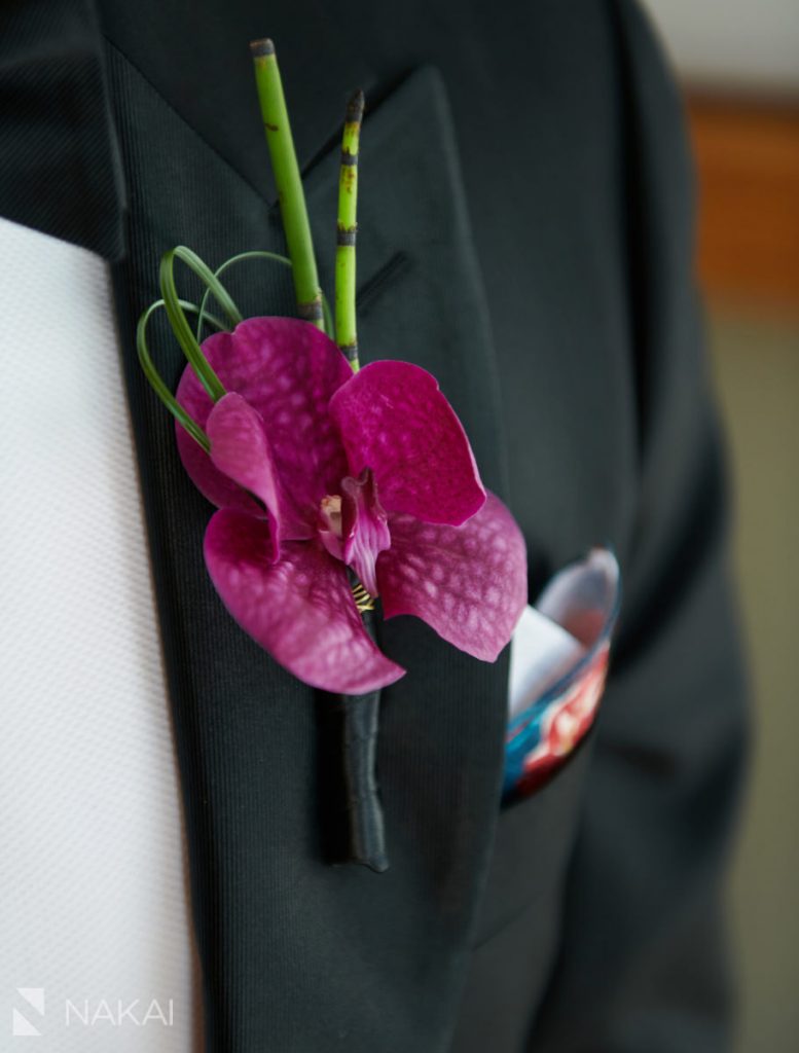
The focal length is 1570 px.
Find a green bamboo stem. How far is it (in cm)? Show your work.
Position in the image: (287, 181)
Endpoints: (260, 40), (317, 326)
Span in pixels = √((317 − 260)² + (326 − 40)²) = 292 px
Physical span ≈ 5.1 cm
Distance = focal length × physical span / span in pixels = 1570 × 5.1 / 292 = 27.4 cm
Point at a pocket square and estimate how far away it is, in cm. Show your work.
Position in the image: (558, 668)
Endpoints: (518, 795), (597, 549)
Span in pixels = √((597 − 518)² + (795 − 549)²) = 258 px
Physical span ≈ 5.7 cm
Distance = focal length × physical span / span in pixels = 1570 × 5.7 / 258 = 34.7 cm
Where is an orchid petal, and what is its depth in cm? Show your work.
Position in the image: (295, 606)
Endpoints: (211, 521), (377, 688)
Span in pixels = √((377 − 211)² + (688 − 521)²) = 235 px
Physical span ≈ 3.7 cm
Distance = focal length × physical span / span in pixels = 1570 × 3.7 / 235 = 24.7 cm
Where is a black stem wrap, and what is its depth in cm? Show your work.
Position in the image: (363, 775)
Endpoints: (363, 615), (367, 866)
Span in pixels = √((367 − 363)² + (866 − 615)²) = 251 px
Physical span ≈ 4.6 cm
Distance = focal length × physical span / span in pixels = 1570 × 4.6 / 251 = 28.8 cm
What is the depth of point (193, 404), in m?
0.27
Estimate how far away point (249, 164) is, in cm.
30.2
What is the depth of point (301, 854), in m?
0.29
